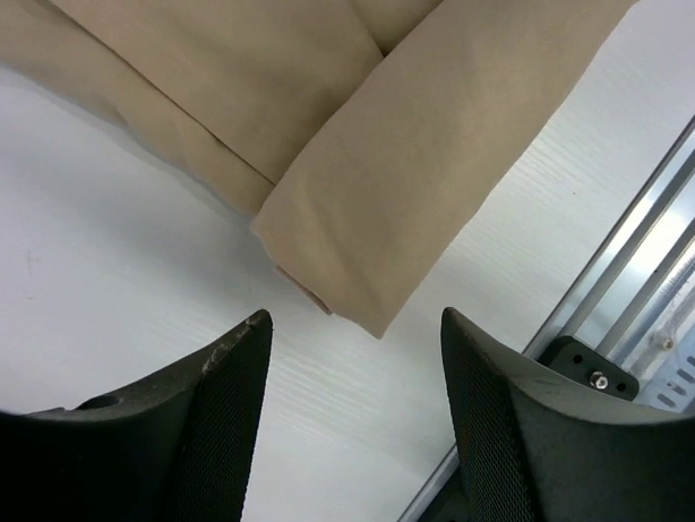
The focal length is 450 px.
Operator: What distance separates the white tabletop located at x=113, y=297 from the camera?
Options: 25.3 cm | 45.0 cm
Robot: 25.3 cm
Operator: Report the depth value at pixel x=182, y=505.
Options: 13.2 cm | 4.3 cm | 7.6 cm
Robot: 7.6 cm
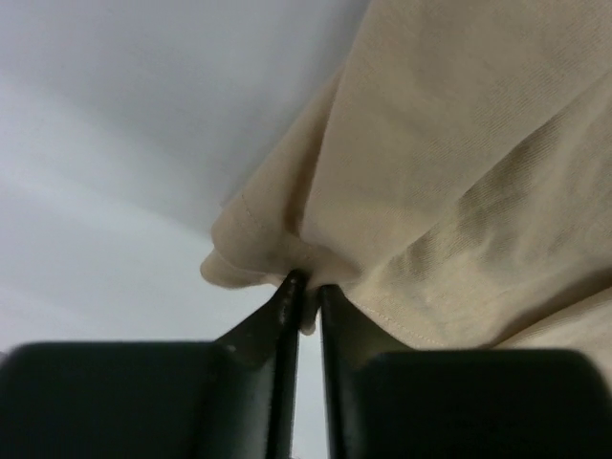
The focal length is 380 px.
Operator: What distance separates the tan cloth located at x=459, y=172 from the camera?
Options: 11.3 cm | 24.5 cm
Robot: 11.3 cm
Operator: Report the depth value at pixel x=308, y=42.
Options: 5.0 cm | 41.1 cm | 10.0 cm | 20.3 cm
Robot: 10.0 cm
